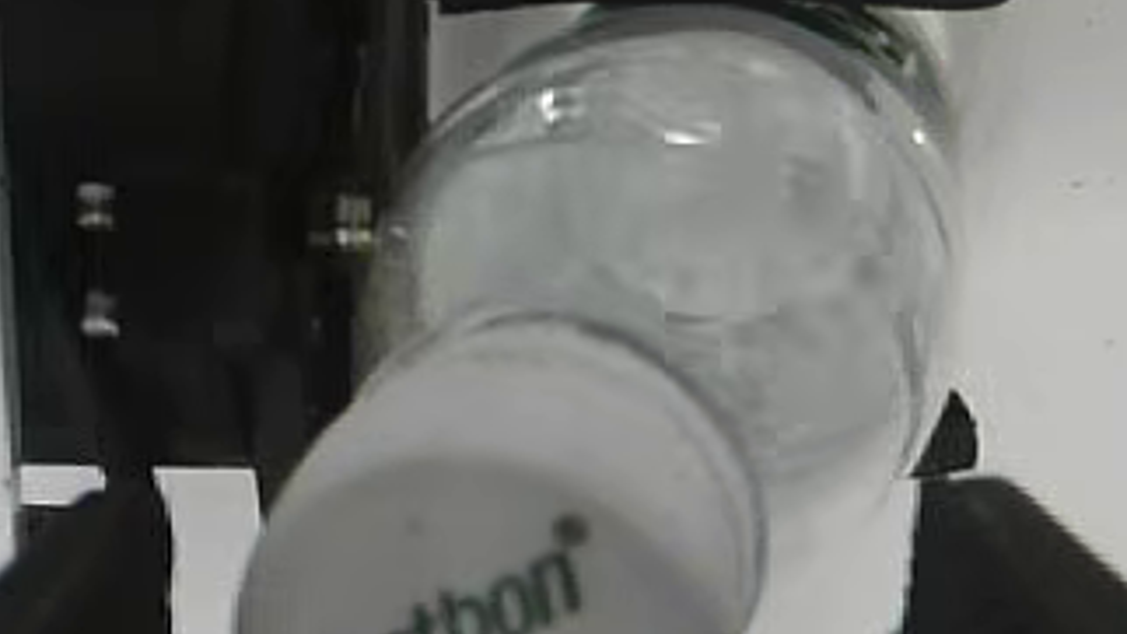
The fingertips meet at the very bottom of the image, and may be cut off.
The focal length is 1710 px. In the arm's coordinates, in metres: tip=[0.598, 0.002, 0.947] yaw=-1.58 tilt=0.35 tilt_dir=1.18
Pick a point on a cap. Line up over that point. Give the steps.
Cap: at (502, 621)
Going straight down, the gripper lands at: (546, 611)
Error right in the picture ≈ 0.004 m
Error up in the picture ≈ 0.012 m
Picture right, in the arm's axes = (cos(yaw), sin(yaw)) = (cos(-1.58), sin(-1.58)) = (-0.009, -1.000)
Picture up, in the arm's axes = (-sin(yaw), cos(yaw)) = (1.000, -0.009)
Move = error right × picture right + error up × picture up = 0.004 × (-0.009, -1.000) + 0.012 × (1.000, -0.009) = (0.012, -0.004) m
Target = tip + move = (0.598, 0.002) + (0.012, -0.004) = (0.610, -0.002) m
Distance to move = √(0.012² + (-0.004)²) = 0.013 m
Lined up to begin with (within 0.02 m)? 0.013 < 0.02, so yes
